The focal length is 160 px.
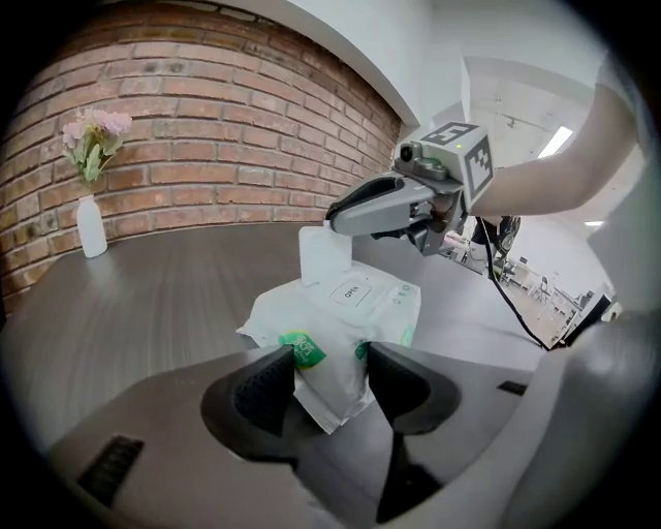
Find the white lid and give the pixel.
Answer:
(321, 253)

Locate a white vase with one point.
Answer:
[91,226]

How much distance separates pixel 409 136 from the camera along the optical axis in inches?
28.49

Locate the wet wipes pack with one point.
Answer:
(356, 310)

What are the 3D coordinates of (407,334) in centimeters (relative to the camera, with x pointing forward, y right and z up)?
(11.1, 6.1, -5.5)

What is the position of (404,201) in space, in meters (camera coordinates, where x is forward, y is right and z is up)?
(0.124, 0.064, 0.055)

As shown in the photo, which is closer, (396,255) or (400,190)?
(400,190)

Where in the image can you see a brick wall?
(258, 124)

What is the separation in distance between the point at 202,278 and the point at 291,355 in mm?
191

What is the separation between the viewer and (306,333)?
0.10 m

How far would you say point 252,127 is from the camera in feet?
1.11

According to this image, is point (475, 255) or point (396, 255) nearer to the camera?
point (396, 255)

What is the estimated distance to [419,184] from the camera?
5.26 inches

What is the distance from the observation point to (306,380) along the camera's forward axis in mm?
86

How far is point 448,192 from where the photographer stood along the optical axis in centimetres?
11.1

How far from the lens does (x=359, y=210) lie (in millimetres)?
131

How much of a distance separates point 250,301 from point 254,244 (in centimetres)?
19.1

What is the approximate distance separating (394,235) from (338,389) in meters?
0.19

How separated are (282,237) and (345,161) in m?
0.49

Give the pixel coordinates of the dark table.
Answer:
(175, 300)

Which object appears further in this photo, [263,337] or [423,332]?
[423,332]

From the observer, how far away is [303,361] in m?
0.09
